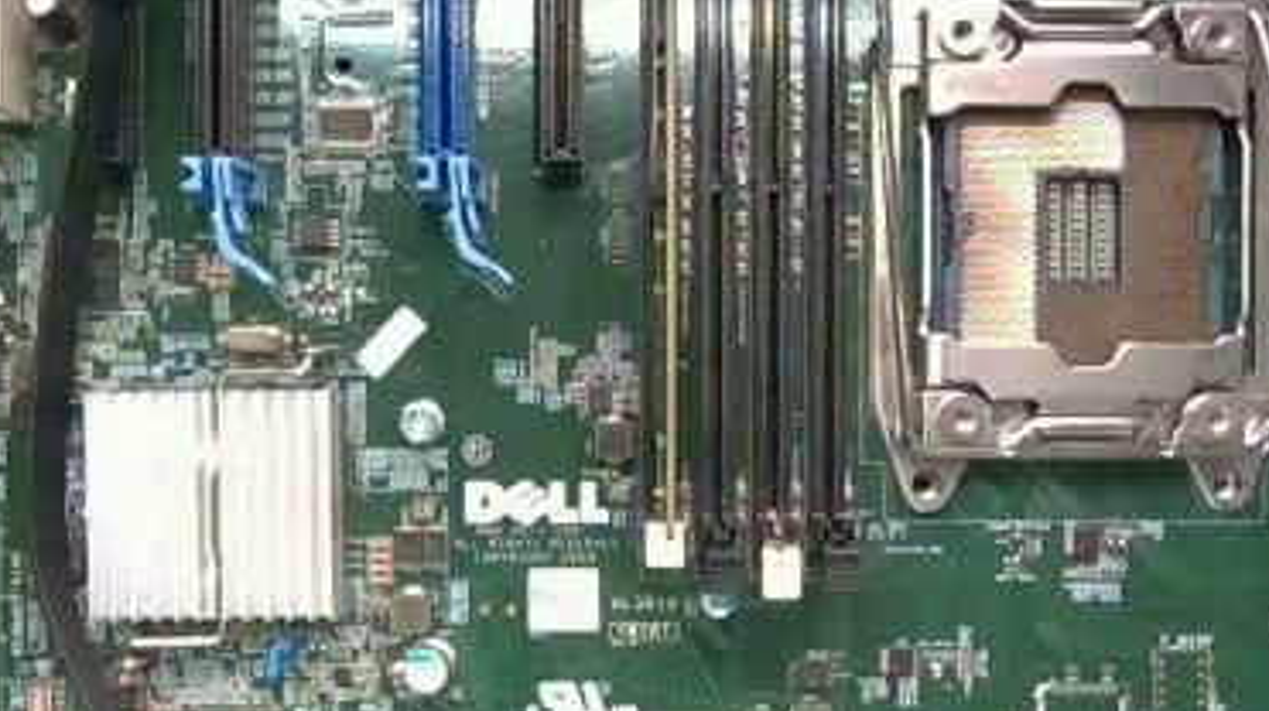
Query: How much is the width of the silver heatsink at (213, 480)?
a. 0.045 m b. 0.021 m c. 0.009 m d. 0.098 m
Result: a
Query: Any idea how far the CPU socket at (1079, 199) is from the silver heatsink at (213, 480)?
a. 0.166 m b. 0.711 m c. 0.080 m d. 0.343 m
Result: a
